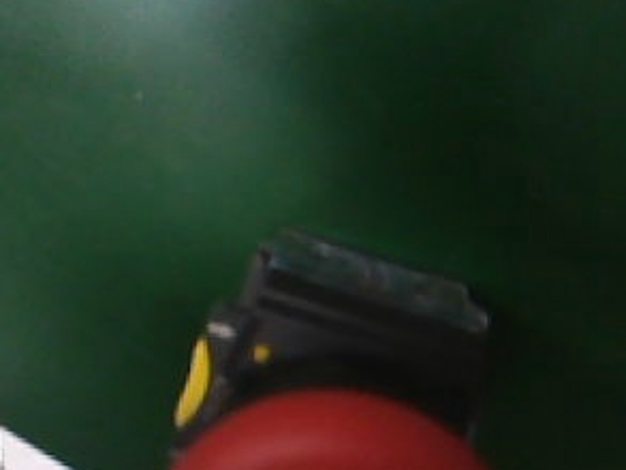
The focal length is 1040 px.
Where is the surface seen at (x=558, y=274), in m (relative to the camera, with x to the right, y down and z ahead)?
(0.040, 0.006, 0.168)

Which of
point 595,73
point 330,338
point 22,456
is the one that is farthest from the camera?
point 22,456

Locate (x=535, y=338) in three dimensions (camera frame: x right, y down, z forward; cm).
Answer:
(3.6, 1.7, 17.1)

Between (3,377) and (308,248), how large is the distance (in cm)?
6.1

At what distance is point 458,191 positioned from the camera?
165mm

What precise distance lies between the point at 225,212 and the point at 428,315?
4.9 centimetres

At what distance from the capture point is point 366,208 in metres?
0.17

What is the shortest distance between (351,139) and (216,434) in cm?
7.2

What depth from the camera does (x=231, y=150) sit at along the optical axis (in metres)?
0.17

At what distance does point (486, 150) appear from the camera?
0.16 metres

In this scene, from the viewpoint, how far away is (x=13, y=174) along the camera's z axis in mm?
168

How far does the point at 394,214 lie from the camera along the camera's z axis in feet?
0.55

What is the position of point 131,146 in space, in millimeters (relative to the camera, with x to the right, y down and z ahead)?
(-29, -14, 166)

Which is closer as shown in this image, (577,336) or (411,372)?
(411,372)

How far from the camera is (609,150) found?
16.3 centimetres

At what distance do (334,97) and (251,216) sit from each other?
0.077 feet

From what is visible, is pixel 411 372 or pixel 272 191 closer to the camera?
pixel 411 372

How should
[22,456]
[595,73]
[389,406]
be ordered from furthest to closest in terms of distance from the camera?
[22,456] > [595,73] > [389,406]

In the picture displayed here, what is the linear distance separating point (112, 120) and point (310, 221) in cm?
3.5

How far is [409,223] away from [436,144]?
0.53 inches

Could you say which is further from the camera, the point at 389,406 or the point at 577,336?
the point at 577,336

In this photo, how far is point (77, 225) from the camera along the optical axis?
17.0cm

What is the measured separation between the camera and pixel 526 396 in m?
0.17
